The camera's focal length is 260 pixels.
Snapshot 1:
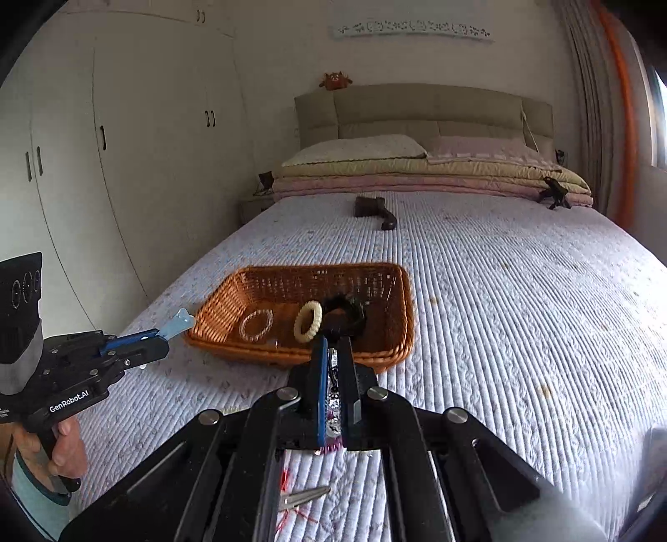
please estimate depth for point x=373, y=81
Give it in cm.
The camera is 139.0cm from point x=373, y=81.

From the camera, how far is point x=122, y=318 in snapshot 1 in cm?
90.5cm or so.

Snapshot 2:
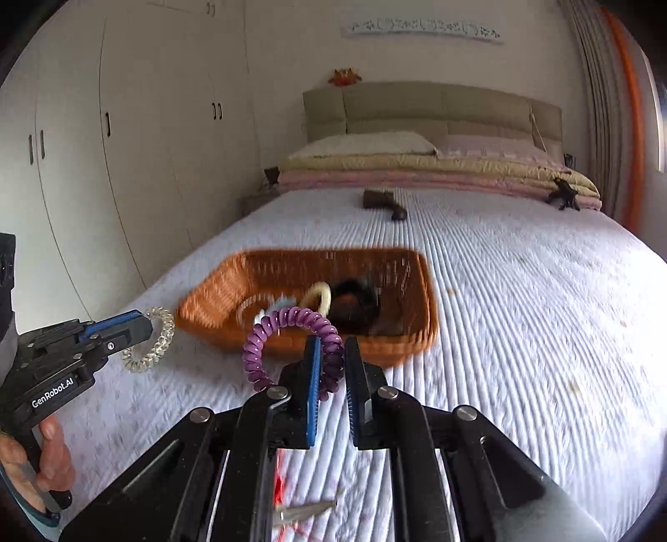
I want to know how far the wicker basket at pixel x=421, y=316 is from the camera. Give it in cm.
22.7cm.

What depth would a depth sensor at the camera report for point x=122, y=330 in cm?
It's 12.7cm away.

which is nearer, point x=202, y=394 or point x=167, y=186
Point x=202, y=394, it seems.

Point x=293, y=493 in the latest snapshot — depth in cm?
Depth: 14.5cm.

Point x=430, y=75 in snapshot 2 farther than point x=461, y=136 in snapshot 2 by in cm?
21.5cm more distance.

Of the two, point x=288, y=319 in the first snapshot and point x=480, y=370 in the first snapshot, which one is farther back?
It would be point x=288, y=319 in the first snapshot.

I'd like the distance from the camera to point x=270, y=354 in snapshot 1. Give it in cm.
It's 25.2cm away.

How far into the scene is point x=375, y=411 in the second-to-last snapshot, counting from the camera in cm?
Somewhere near 7.4cm.

